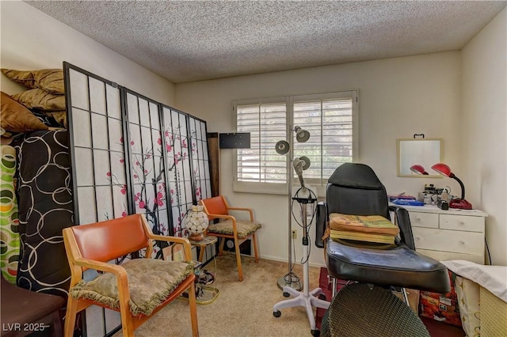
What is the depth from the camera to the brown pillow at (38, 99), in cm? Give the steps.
Opposite edges: (12, 95), (65, 103)
Real size across the view ≈ 38.8 cm
Size in the image = sqrt((65 - 12)^2 + (103 - 95)^2) = 54 px
Focal length ≈ 230 px
Distance = focal length * real size / size in the image = 230 * 38.8 / 54 = 165.3 cm
